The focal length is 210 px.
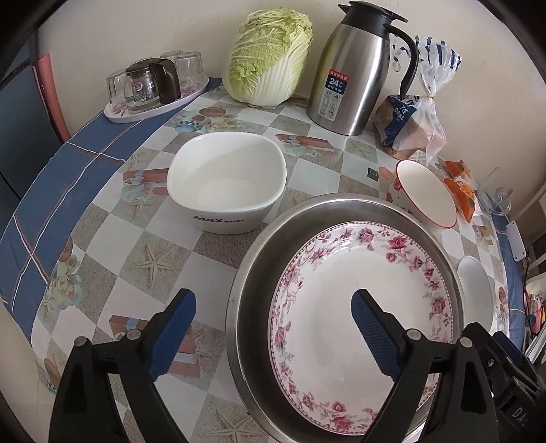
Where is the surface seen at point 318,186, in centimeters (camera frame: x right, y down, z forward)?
(6.1, -6.3, 26.7)

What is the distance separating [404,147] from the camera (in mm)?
299

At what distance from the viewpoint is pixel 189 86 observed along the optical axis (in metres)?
0.373

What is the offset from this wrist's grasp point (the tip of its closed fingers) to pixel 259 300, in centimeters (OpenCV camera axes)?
(-0.8, 0.9, 0.1)

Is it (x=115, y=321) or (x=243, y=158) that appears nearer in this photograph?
(x=115, y=321)

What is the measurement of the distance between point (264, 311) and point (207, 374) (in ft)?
0.295

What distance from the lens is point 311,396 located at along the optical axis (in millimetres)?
113

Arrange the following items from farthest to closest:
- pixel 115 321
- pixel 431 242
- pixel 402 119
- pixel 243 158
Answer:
pixel 402 119, pixel 243 158, pixel 431 242, pixel 115 321

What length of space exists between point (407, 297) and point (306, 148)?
0.252 meters

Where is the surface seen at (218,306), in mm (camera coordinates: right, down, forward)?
(-49, 66, 178)

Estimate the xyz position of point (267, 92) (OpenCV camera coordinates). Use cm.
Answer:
(-0.9, -24.9, 30.8)

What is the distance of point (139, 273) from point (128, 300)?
0.103 feet

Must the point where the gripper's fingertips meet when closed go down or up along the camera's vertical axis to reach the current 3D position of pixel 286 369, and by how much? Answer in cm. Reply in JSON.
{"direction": "down", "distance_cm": 5.6}

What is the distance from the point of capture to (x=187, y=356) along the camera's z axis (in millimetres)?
150

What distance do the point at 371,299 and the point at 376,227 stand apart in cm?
9.7

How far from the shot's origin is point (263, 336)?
119 millimetres

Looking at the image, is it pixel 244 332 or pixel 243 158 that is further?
pixel 243 158

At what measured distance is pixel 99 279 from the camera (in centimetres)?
16.6

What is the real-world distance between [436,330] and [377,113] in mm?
411

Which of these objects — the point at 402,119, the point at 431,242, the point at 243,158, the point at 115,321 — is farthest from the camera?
the point at 402,119

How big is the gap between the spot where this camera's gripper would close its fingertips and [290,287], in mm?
23

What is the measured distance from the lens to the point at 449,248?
0.249m

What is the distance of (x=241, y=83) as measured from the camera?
11.55 inches

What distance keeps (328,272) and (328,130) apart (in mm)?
299

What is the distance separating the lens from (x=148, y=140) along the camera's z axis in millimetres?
278

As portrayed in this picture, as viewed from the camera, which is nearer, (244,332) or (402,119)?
(244,332)

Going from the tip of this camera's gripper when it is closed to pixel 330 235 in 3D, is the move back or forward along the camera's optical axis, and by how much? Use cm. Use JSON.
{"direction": "forward", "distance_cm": 3.4}
